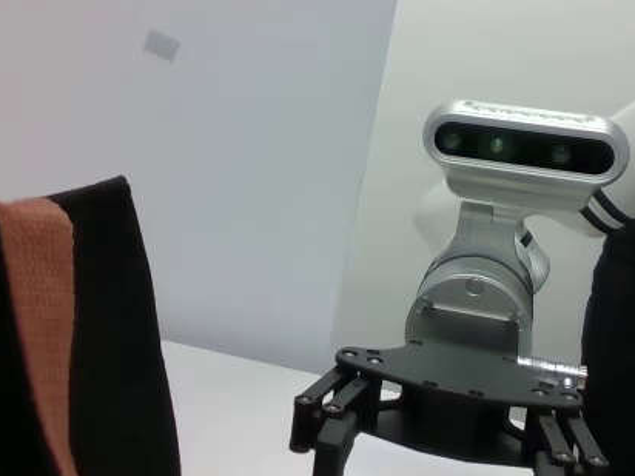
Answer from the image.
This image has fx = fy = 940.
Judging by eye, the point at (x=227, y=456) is 65.1 cm from the camera.
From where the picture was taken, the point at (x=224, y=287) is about 90.8 cm away.
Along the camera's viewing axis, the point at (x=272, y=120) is 87.9 cm out.
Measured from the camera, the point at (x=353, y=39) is 86.4 cm away.
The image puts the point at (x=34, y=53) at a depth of 87.9 cm.
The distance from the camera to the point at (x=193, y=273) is 90.7 cm.
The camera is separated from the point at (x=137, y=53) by 87.4 cm.
